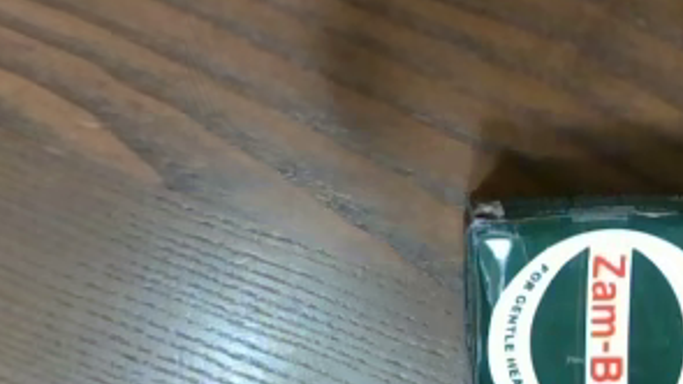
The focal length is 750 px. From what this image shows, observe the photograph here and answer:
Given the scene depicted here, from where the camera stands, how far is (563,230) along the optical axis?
6.72 inches

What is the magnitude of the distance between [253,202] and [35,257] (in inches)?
2.60

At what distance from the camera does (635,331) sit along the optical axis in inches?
6.77

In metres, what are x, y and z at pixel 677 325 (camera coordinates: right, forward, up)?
(0.077, 0.171, -0.031)

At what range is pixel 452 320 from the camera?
0.203 m

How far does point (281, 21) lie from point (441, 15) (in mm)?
41

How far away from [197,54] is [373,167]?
0.055 meters

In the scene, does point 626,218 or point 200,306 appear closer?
point 626,218

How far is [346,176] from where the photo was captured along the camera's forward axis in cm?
20.1

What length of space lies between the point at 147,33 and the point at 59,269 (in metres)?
0.071

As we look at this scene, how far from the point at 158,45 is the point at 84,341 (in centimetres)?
8.7

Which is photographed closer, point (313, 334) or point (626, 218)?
point (626, 218)

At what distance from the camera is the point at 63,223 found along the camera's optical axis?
0.693ft

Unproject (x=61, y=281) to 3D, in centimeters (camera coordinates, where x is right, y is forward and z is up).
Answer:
(-8.0, 21.4, -2.6)

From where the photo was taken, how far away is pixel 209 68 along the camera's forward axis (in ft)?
0.660

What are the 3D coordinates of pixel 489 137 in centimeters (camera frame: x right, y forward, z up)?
(3.8, 19.6, 1.4)

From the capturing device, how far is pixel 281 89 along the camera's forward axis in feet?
0.655

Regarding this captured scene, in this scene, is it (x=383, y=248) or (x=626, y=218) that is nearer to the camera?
(x=626, y=218)

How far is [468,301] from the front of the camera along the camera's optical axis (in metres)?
0.189

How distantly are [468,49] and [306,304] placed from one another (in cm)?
8.0

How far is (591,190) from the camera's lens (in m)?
0.194
